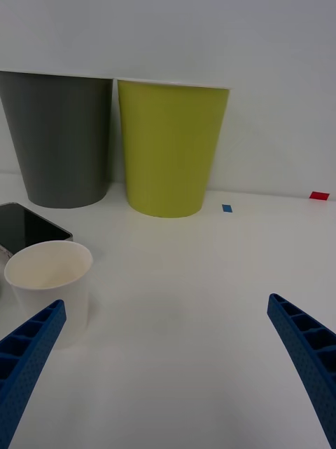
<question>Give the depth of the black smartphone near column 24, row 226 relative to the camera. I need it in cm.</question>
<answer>38.2</answer>
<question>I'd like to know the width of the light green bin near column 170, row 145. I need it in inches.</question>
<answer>6.5</answer>
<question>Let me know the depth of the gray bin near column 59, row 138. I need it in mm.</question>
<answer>453</answer>
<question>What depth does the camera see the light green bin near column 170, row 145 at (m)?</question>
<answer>0.447</answer>
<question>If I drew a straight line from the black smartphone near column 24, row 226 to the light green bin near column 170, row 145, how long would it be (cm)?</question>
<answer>25.2</answer>
